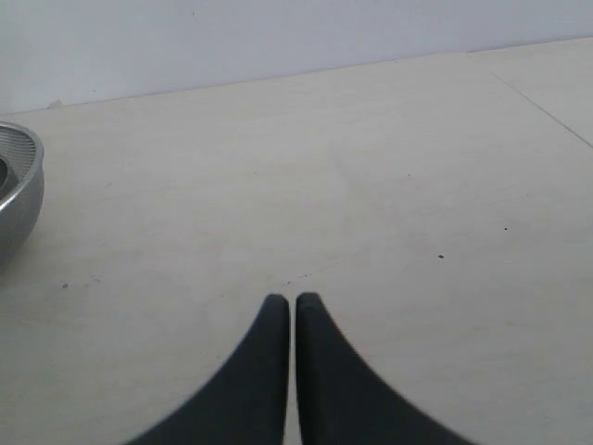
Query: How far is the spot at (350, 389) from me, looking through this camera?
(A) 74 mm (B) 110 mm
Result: A
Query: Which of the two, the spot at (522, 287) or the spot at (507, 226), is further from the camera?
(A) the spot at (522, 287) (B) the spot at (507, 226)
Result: B
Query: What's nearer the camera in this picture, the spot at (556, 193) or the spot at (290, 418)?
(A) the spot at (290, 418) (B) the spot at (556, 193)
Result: A
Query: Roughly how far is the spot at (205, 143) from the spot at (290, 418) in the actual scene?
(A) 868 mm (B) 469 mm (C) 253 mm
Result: B
